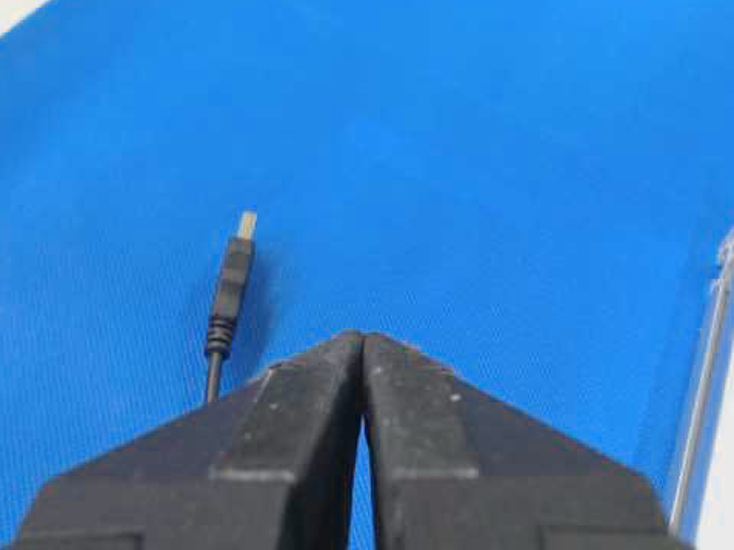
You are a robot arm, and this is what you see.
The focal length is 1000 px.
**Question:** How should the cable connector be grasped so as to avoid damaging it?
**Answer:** It should be grasped gently by its moulded housing, without pressing on the exposed metal tip.

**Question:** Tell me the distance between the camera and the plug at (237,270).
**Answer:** 0.275 m

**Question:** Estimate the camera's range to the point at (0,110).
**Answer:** 0.308 m

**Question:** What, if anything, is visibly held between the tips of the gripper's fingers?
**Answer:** Nothing visible.

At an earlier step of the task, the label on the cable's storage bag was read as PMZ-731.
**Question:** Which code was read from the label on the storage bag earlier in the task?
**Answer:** The code read from the label was PMZ-731.

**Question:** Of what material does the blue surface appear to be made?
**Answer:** Finely textured woven fabric.

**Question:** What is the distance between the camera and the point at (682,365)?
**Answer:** 0.299 m

